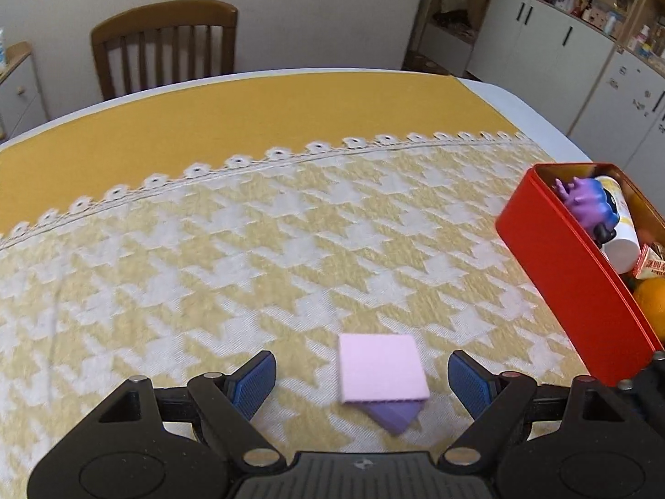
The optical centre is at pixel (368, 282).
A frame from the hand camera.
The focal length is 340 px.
What is the position of the purple toy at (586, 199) in cm, measured from the camera along the axes x right, y down, z forward? -> (16.1, -5.4, 20.5)
